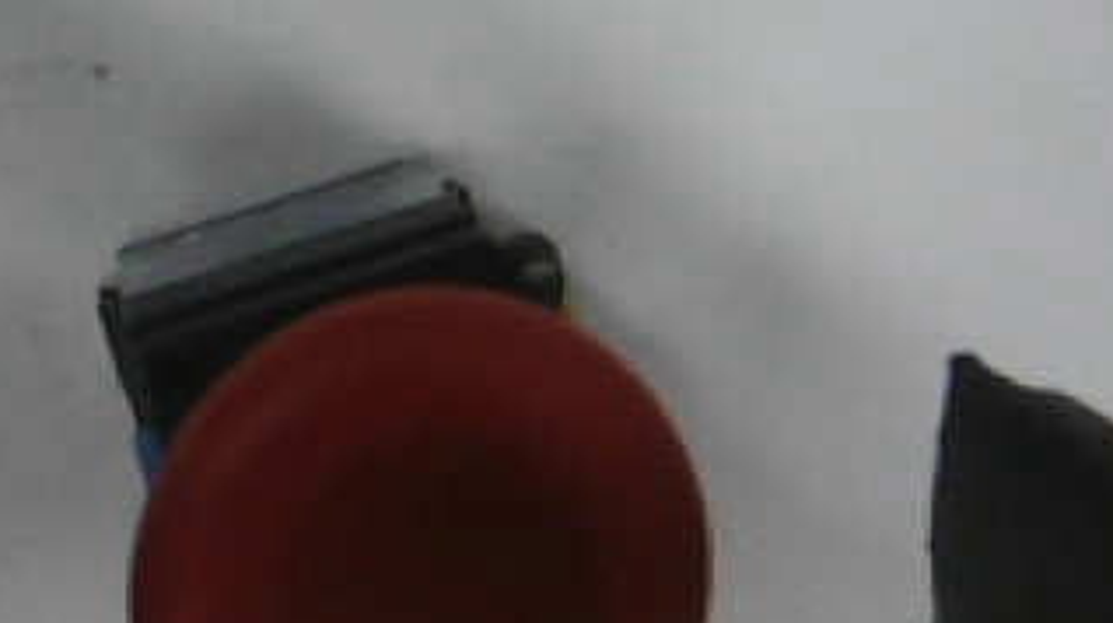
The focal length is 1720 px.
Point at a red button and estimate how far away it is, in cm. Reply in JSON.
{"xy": [425, 540], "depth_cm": 11.2}
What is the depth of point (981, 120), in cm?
20.0
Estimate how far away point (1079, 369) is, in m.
0.21
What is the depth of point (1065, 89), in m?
0.20
